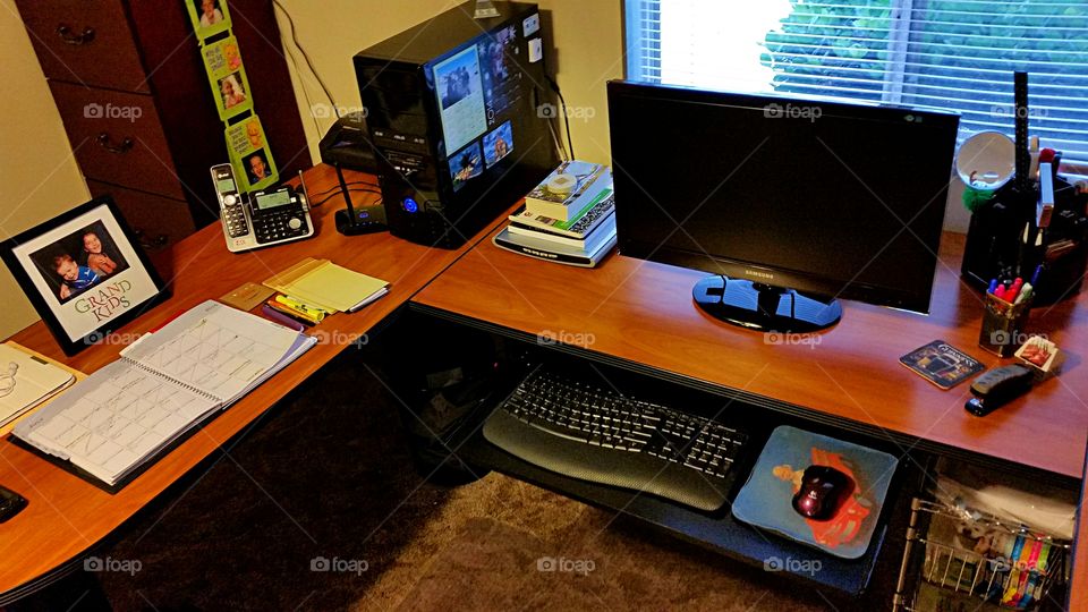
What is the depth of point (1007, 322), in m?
1.490
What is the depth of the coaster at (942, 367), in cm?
151.4
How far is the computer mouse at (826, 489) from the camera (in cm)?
157.8
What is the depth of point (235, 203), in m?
2.096
